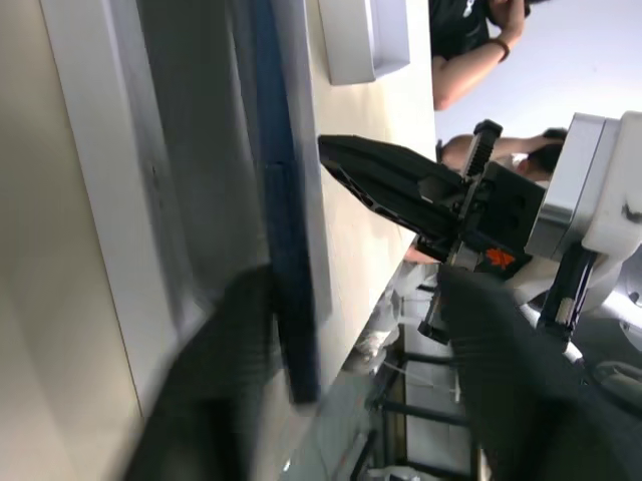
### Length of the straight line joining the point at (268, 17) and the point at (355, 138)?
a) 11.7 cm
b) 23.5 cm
a)

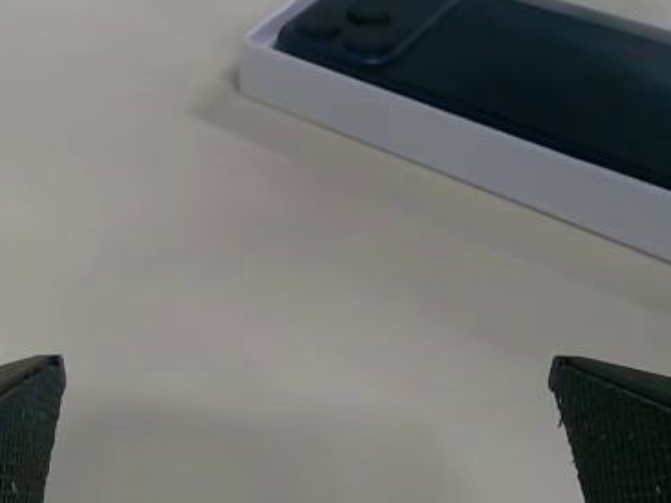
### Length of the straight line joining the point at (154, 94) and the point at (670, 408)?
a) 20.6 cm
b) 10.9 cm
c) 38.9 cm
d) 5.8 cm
a)

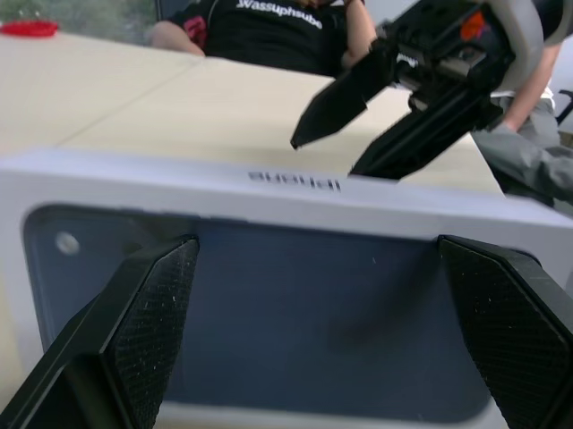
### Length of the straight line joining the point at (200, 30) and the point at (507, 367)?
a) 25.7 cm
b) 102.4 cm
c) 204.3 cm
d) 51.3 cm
b)

